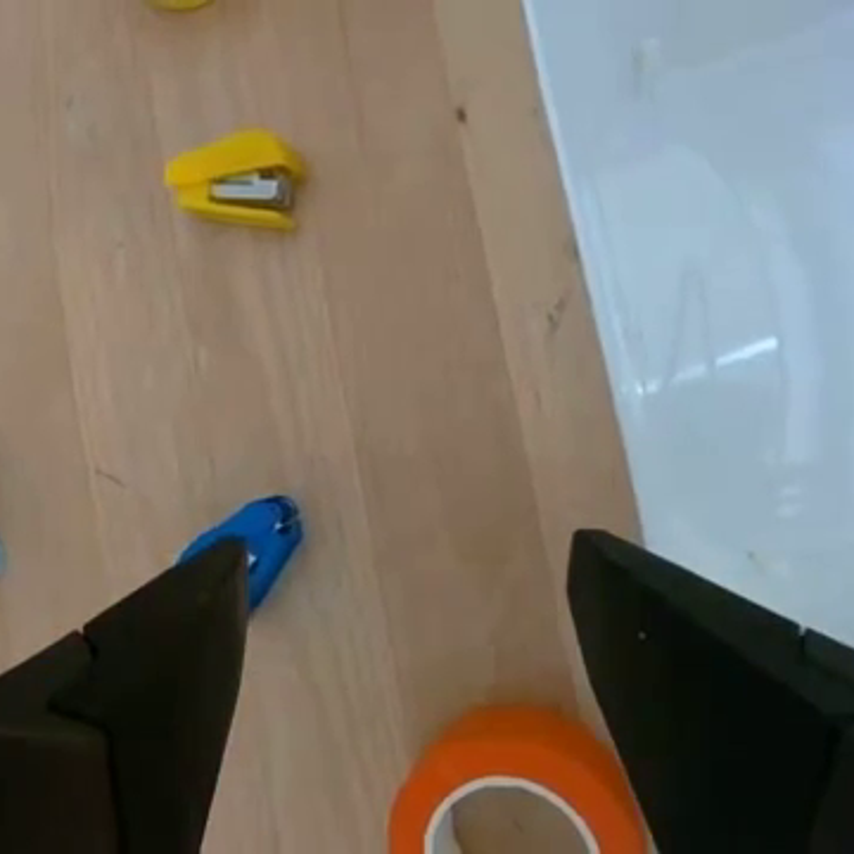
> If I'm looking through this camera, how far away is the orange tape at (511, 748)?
18.1 centimetres
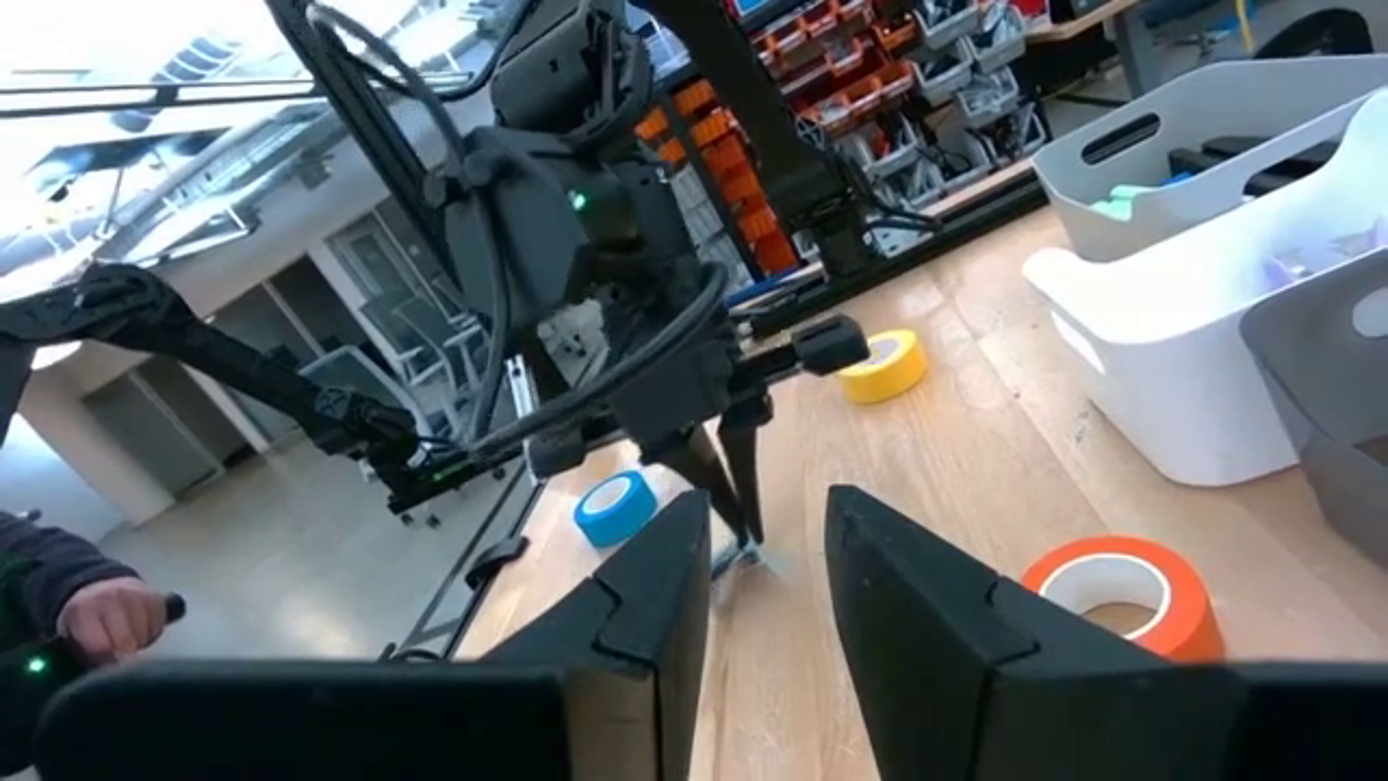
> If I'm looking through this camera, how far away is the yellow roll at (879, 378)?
49.1 centimetres
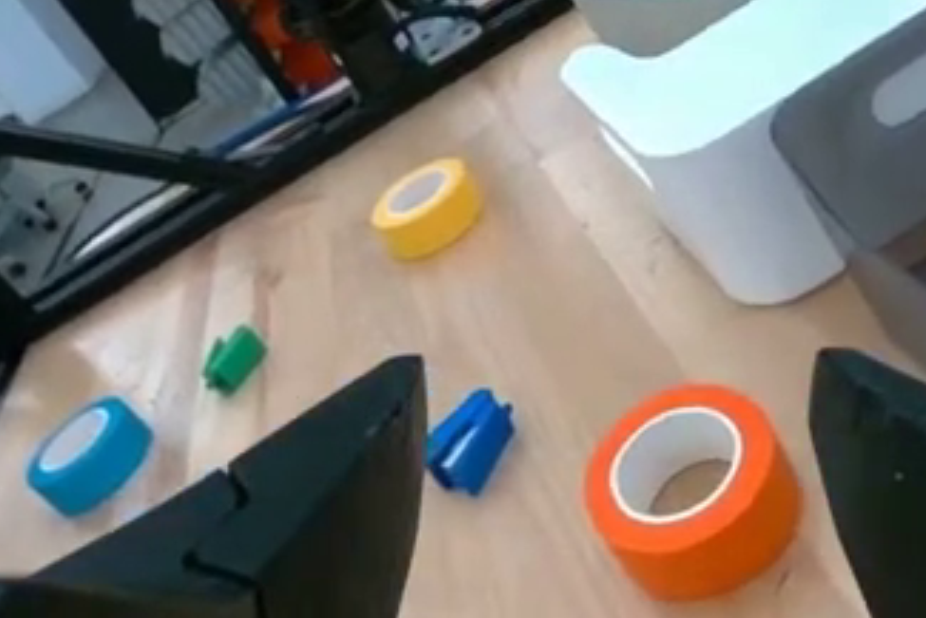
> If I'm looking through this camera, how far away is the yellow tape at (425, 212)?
50.9 centimetres
